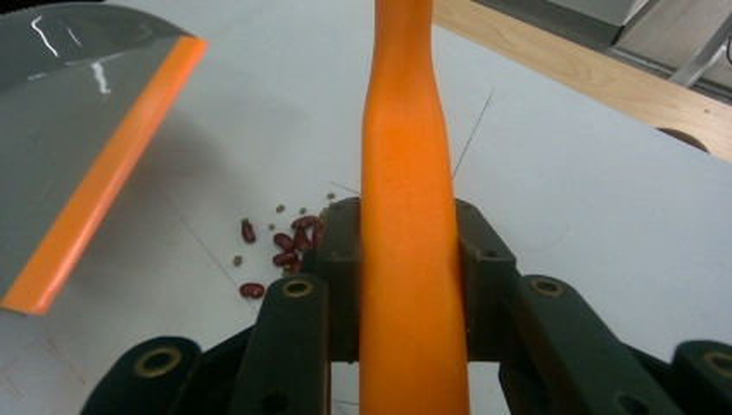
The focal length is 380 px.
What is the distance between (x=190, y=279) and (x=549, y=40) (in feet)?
1.316

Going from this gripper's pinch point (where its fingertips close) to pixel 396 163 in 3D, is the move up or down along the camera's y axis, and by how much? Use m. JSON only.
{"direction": "up", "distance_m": 0.018}

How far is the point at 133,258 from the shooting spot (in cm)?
23.3

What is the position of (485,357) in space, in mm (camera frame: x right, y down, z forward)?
(26, 32, 80)

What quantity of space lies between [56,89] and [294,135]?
0.151 metres

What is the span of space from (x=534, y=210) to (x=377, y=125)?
17.7 cm

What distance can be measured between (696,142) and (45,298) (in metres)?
0.434

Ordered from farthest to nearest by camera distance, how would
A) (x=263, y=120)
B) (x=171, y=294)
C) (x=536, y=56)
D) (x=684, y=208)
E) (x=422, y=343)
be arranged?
(x=536, y=56), (x=263, y=120), (x=684, y=208), (x=171, y=294), (x=422, y=343)

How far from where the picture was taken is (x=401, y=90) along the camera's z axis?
0.111m

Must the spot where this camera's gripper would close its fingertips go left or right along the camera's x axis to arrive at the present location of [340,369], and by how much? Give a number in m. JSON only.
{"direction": "left", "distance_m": 0.021}

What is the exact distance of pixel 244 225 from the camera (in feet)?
0.791

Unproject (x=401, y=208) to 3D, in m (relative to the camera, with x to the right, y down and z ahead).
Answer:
(0.009, 0.000, 0.090)

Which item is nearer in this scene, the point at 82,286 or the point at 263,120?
the point at 82,286

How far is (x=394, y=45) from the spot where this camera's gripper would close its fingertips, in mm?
55

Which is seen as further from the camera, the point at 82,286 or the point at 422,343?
the point at 82,286

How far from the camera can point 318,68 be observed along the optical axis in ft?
1.111

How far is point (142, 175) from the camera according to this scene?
0.272 metres

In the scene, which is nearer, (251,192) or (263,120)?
(251,192)

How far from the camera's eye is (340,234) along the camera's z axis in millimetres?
88

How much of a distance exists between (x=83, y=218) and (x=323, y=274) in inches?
5.79

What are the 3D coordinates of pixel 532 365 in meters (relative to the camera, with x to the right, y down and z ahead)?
(0.029, 0.028, 0.065)

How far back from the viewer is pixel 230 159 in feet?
0.912

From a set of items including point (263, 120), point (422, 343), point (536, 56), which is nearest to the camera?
point (422, 343)

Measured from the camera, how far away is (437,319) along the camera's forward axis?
7.7 cm

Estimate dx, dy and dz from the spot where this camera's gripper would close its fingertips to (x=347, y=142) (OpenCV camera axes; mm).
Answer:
(-22, -55, 172)

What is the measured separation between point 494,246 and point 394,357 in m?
0.031

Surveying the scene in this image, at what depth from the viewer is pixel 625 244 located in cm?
22.8
